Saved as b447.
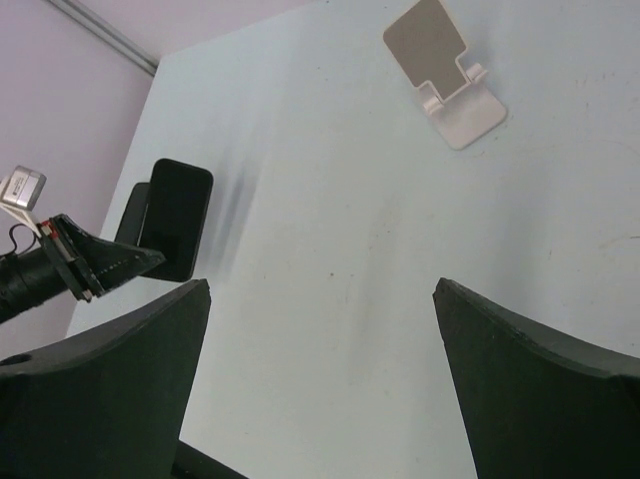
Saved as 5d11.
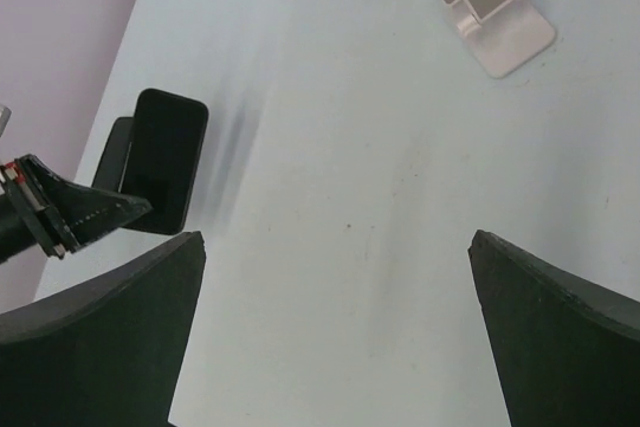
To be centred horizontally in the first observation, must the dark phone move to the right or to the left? right
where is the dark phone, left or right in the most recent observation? left
